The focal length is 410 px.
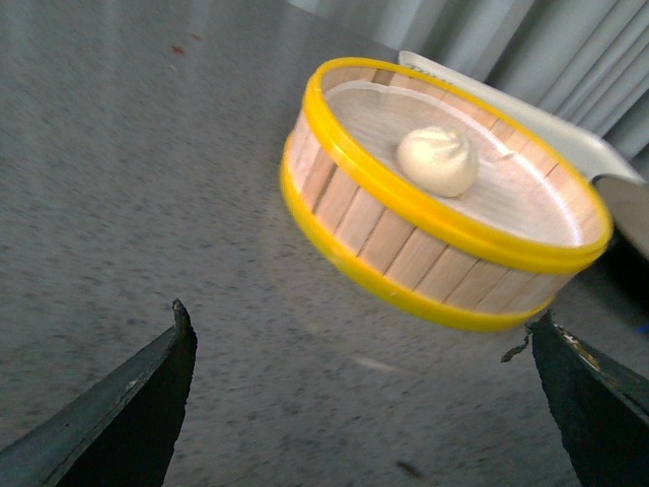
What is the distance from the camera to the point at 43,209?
0.201 meters

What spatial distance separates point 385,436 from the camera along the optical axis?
16.9 cm

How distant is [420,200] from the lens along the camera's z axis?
0.195 metres

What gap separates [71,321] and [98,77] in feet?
0.778

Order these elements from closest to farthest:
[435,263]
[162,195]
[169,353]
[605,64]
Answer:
[169,353] < [435,263] < [162,195] < [605,64]

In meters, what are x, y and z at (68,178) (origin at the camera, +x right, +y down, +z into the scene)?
(-0.142, -0.040, 0.223)

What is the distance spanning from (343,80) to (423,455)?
0.245m

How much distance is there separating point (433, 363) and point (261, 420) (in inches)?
3.76

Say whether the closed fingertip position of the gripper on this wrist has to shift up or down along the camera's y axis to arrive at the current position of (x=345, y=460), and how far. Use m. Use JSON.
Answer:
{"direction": "down", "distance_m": 0.060}

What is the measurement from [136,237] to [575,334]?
0.904 feet

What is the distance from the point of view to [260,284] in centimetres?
21.1

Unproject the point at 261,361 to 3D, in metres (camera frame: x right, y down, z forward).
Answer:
(-0.028, 0.049, 0.177)

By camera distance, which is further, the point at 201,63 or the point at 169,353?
the point at 201,63

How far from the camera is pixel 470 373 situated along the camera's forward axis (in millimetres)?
210

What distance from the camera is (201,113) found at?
0.325m

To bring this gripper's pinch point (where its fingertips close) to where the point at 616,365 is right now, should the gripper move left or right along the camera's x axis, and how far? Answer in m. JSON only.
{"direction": "right", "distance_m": 0.050}

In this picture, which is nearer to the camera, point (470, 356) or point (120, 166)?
point (470, 356)

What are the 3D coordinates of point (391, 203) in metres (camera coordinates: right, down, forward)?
(0.034, -0.023, 0.202)

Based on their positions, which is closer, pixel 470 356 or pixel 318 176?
pixel 470 356

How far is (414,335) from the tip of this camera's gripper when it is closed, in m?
0.126

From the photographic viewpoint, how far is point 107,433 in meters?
0.065

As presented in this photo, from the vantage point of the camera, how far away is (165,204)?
0.764 ft

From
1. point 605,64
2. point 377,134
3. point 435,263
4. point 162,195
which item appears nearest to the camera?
point 435,263

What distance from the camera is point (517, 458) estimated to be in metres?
0.181

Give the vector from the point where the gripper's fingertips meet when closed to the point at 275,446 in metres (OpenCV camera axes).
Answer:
(-0.027, 0.053, 0.050)

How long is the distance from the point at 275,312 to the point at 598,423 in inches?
5.69

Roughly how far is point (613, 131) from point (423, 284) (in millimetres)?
721
